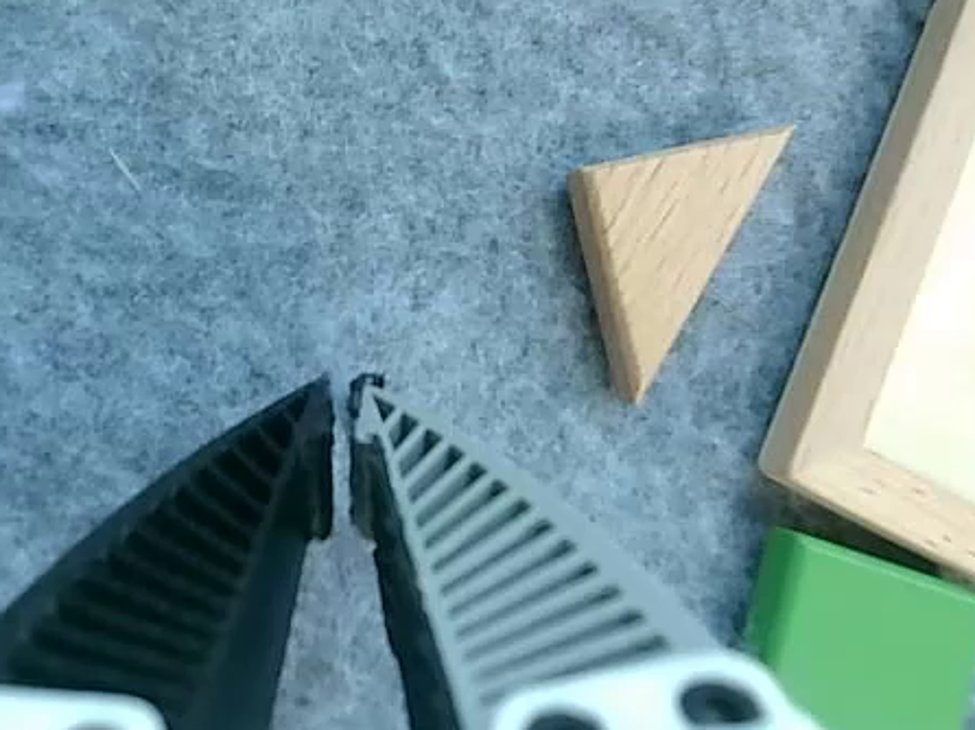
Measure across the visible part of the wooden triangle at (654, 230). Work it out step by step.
Real size ≈ 2.4 cm
Endpoints: (570, 183), (715, 265)
Apparent size = sqrt((715 - 570)^2 + (265 - 183)^2) = 167 px
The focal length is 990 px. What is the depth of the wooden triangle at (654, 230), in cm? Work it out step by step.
Depth = focal length * real size / apparent size = 990 * 2.4 / 167 = 14.2 cm
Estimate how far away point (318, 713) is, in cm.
12.9
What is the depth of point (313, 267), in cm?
13.8
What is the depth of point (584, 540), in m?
0.093
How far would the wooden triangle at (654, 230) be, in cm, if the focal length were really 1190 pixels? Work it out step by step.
Depth = focal length * real size / apparent size = 1190 * 2.4 / 167 = 17.1 cm
